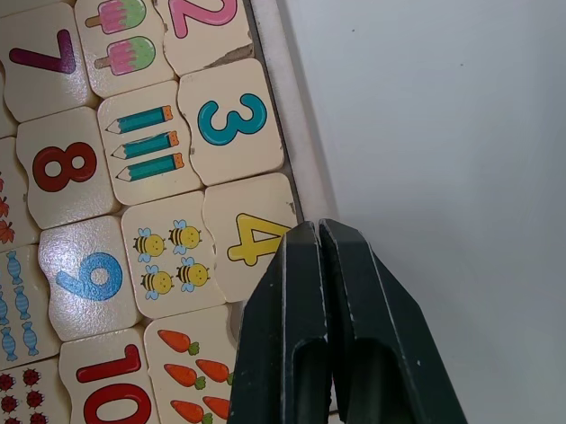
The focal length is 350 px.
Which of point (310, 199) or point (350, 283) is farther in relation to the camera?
point (310, 199)

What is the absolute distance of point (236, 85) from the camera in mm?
114

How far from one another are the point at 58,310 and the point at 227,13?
4.44 inches

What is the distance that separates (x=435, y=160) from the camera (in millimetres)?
114

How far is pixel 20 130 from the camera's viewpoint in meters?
0.118

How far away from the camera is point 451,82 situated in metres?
0.114

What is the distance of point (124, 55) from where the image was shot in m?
0.116

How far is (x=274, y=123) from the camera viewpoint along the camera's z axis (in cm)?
11.2

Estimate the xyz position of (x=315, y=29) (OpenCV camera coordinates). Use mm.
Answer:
(11, -62, 116)

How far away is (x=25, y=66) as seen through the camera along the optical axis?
0.119 meters

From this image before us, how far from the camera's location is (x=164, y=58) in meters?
0.116

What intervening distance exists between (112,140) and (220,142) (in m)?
0.037

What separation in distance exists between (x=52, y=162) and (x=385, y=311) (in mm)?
115

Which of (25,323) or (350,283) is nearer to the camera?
(350,283)

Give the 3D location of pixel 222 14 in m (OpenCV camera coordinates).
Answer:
(-0.020, -0.065, 0.113)

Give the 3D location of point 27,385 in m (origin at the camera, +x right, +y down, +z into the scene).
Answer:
(-0.085, 0.058, 0.115)

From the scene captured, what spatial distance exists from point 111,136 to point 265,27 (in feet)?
0.206

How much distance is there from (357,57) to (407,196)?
4.9 centimetres

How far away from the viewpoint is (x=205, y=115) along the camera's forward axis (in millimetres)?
114

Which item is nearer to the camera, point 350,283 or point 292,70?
point 350,283

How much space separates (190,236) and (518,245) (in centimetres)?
10.6
